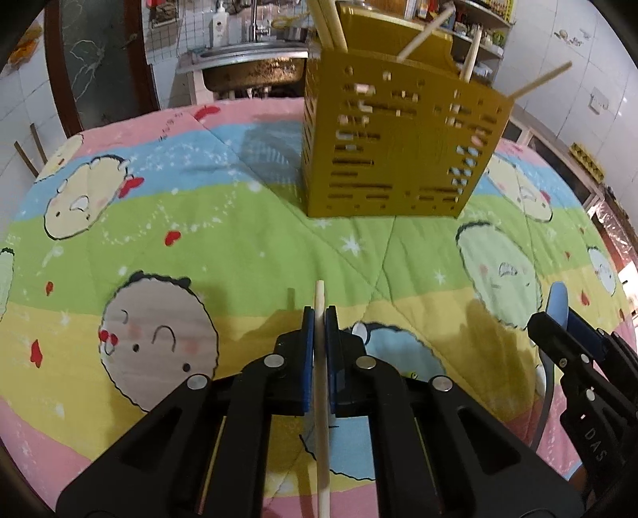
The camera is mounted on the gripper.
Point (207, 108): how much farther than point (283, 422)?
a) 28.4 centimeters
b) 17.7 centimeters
b
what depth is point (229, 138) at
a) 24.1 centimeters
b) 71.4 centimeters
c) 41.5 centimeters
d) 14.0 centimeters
a
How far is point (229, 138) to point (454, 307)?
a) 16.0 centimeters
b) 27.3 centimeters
b
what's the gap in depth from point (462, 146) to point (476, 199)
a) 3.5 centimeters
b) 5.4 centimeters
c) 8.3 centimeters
c
